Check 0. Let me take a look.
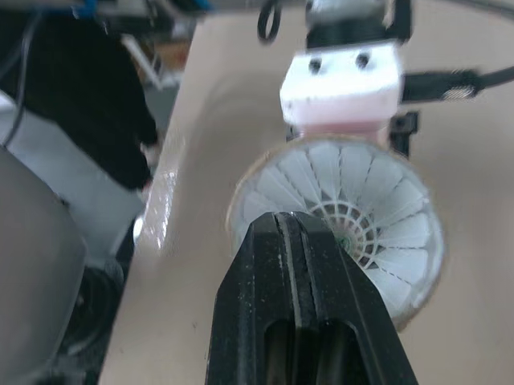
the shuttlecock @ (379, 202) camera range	11.6 cm
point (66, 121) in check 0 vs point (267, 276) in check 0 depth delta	77.1 cm
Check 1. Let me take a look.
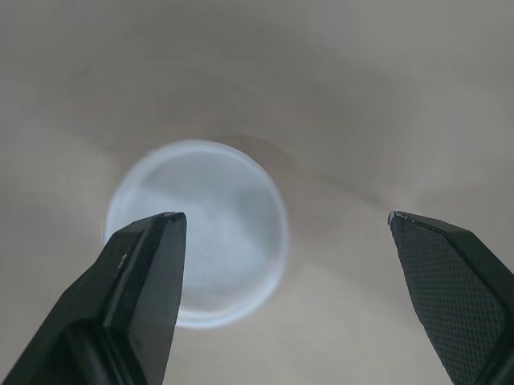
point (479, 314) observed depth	6.3 cm
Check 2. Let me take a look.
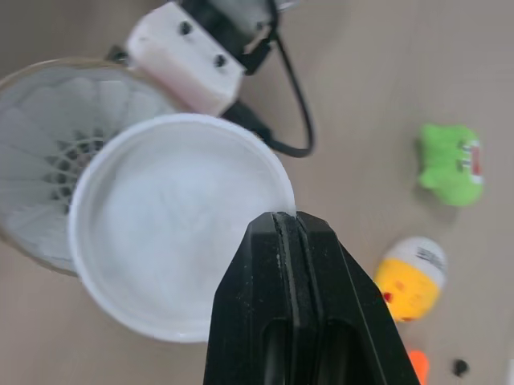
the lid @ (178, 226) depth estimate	11.0 cm
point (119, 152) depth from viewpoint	9.5 cm
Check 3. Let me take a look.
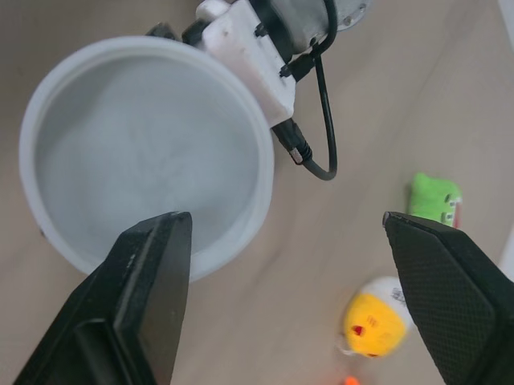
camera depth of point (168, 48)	8.4 cm
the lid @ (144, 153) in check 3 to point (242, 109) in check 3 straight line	3.4 cm
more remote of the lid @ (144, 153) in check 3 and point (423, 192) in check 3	Point (423, 192) in check 3
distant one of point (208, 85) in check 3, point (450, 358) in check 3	Point (208, 85) in check 3
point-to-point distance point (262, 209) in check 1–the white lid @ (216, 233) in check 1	1.9 cm
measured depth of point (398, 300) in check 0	10.4 cm
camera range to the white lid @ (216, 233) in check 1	11.2 cm
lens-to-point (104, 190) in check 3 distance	9.6 cm
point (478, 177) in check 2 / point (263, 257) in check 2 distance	37.4 cm
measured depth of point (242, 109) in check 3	9.7 cm
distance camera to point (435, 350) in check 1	7.8 cm
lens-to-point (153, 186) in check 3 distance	10.4 cm
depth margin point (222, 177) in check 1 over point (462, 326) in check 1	4.4 cm
